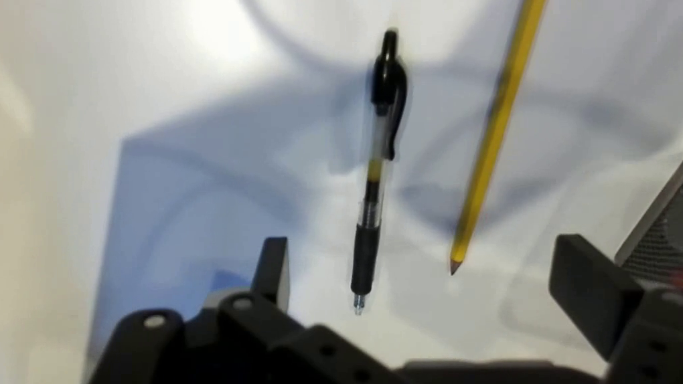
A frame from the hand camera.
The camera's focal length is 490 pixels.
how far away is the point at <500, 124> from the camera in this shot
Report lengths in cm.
21.5 cm.

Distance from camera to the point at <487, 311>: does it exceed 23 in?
No

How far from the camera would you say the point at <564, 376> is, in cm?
Somewhere near 9.4 cm.

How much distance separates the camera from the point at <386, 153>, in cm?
Maybe 22.0 cm.

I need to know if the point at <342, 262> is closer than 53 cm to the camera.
Yes

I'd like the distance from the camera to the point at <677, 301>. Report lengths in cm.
11.6 cm.

